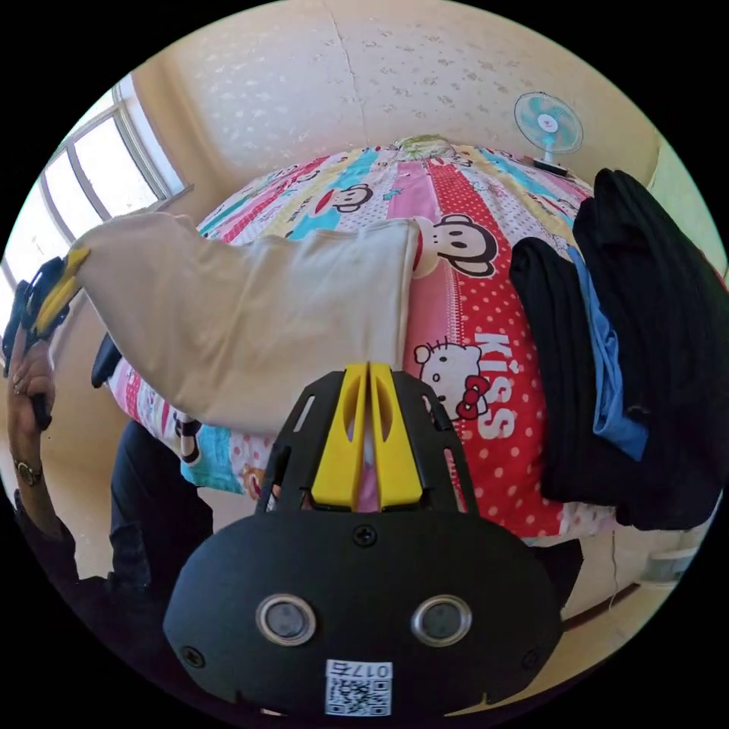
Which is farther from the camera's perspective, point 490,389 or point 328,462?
point 490,389

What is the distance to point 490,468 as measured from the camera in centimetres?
16.4

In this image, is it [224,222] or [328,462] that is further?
[224,222]

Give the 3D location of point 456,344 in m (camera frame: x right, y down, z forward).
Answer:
(0.105, -0.030, 0.232)

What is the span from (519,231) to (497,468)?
1.570 ft

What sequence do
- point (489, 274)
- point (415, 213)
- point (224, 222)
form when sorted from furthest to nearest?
point (224, 222)
point (415, 213)
point (489, 274)

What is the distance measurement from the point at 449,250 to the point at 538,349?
0.781ft

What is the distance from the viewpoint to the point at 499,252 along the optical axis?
0.306 metres

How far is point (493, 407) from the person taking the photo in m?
0.190

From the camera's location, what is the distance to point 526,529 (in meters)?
0.129

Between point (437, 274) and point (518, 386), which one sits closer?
point (518, 386)

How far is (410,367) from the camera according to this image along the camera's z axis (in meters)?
0.229

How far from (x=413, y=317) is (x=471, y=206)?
0.413 metres

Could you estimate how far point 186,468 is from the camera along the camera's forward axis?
0.242m

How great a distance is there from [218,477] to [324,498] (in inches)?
11.17

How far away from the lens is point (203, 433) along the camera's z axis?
0.243 meters

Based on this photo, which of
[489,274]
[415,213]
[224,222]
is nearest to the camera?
[489,274]

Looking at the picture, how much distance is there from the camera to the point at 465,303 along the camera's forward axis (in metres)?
0.260

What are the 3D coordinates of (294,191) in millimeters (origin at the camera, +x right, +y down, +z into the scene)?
(-312, -787, 714)

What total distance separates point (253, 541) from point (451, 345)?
24.2 centimetres

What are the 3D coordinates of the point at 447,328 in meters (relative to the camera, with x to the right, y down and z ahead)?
(0.101, -0.052, 0.246)

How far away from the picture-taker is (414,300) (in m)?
0.279

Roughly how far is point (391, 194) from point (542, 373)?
2.092ft
